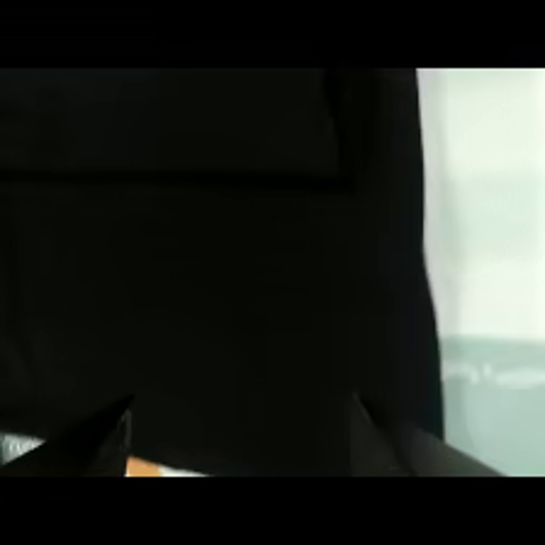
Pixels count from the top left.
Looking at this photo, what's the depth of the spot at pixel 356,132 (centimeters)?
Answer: Estimated at 28 cm.
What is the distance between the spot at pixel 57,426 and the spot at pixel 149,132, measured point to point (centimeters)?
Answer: 28 cm or so.
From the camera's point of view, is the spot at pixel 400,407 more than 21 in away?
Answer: no
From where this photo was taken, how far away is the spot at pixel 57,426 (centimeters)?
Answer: 50 cm from the camera.
